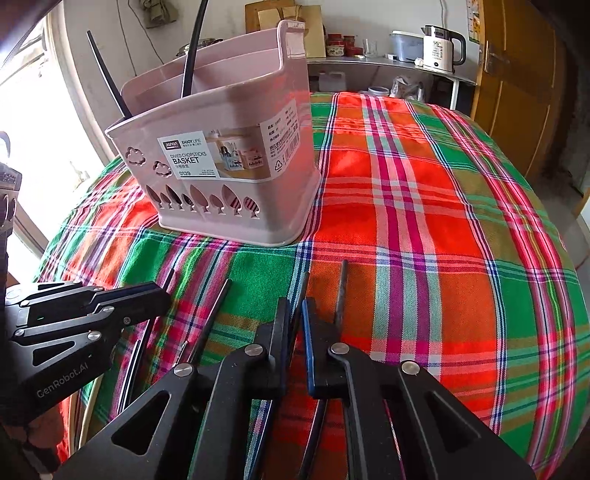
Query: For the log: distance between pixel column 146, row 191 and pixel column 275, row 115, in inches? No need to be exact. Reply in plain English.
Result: In the real scene, pixel column 146, row 191 and pixel column 275, row 115 are separated by 5 in, point to point.
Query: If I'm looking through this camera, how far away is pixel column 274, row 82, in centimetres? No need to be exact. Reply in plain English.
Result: The z-distance from the camera to pixel column 274, row 82 is 8 cm.
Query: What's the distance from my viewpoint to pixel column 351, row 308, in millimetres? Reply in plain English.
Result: From the viewpoint of this photo, pixel column 351, row 308 is 123 mm away.
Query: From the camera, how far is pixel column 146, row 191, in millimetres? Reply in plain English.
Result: The z-distance from the camera to pixel column 146, row 191 is 161 mm.
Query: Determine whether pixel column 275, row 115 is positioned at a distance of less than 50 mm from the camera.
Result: nope
